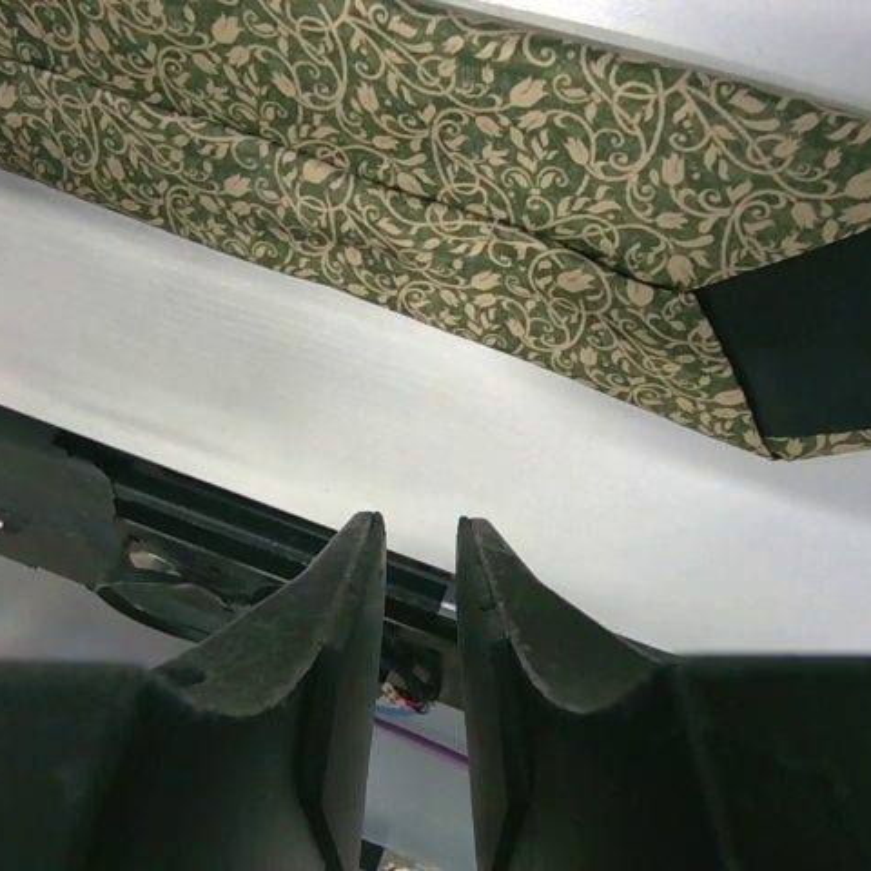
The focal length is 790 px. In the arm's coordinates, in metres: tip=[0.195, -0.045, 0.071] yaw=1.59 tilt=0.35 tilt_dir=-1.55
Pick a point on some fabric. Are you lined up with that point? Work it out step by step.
Fabric: at (516, 180)
Where the gripper would land: (505, 332)
Error right in the picture: about -0.001 m
Error up in the picture: about 0.041 m
Picture right, in the arm's axes = (cos(yaw), sin(yaw)) = (cos(1.59), sin(1.59)) = (-0.019, 1.000)
Picture up, in the arm's axes = (-sin(yaw), cos(yaw)) = (-1.000, -0.019)
Move = error right * picture right + error up * picture up = -0.001 * (-0.019, 1.000) + 0.041 * (-1.000, -0.019) = (-0.041, -0.002) m
Goal = tip + move = (0.195, -0.045) + (-0.041, -0.002) = (0.154, -0.047) m
Length of the move = sqrt((-0.041)^2 + (-0.002)^2) = 0.041 m
Lined up (within 0.02 m)? 0.041 >= 0.02, so no
